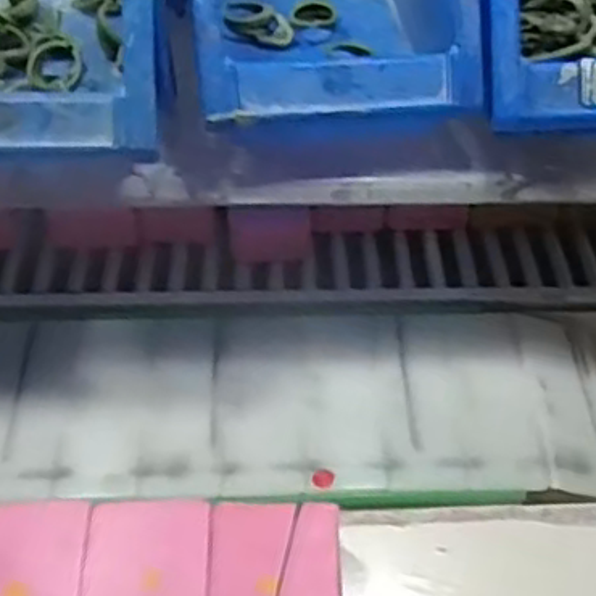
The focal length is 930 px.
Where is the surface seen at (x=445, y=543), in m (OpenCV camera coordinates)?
(0.067, 0.111, 0.415)

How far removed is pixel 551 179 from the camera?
0.433 meters

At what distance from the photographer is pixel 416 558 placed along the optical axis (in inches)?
16.18

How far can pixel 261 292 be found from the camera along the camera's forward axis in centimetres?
52.3

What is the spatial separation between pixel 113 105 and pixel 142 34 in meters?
0.030

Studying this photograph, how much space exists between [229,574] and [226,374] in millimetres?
125

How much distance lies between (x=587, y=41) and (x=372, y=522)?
24.6cm

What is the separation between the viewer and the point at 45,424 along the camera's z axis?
45.0cm

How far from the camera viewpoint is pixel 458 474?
433mm

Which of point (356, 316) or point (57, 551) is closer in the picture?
point (57, 551)

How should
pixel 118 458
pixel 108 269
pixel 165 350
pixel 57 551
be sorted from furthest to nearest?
pixel 108 269
pixel 165 350
pixel 118 458
pixel 57 551

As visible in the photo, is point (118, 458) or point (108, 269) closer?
point (118, 458)

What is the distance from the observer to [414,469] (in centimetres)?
43.4

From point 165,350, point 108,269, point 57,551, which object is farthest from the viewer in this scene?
point 108,269

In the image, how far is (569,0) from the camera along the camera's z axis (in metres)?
0.442

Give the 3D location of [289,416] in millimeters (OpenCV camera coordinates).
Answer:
(-4, 58, 454)

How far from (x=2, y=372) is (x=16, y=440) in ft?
0.148

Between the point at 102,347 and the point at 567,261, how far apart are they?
10.62 inches

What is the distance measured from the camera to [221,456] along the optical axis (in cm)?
43.8

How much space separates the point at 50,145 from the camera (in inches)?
15.23

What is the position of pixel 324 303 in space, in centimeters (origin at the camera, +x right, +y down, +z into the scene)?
(1.5, 0.3, 51.1)

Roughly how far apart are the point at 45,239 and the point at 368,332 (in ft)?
0.645

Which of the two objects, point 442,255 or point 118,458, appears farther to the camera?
point 442,255
